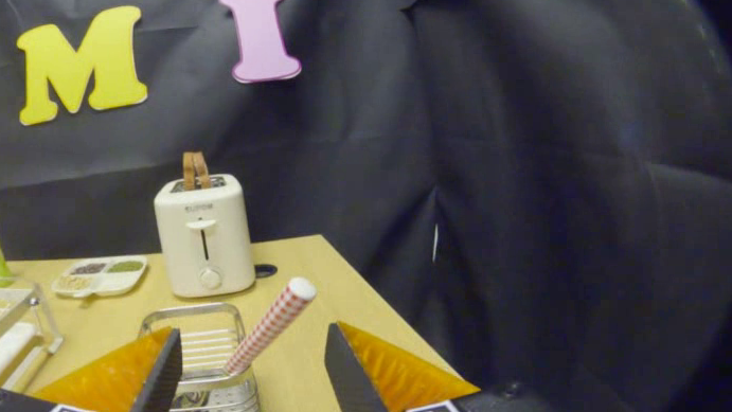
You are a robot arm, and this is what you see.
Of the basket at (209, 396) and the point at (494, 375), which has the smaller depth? basket at (209, 396)
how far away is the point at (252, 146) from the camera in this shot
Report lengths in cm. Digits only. 73.6
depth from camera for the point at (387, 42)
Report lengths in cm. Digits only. 81.7
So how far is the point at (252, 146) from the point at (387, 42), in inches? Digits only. 19.0
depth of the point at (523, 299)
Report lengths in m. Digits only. 0.636
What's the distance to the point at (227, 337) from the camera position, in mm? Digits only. 311
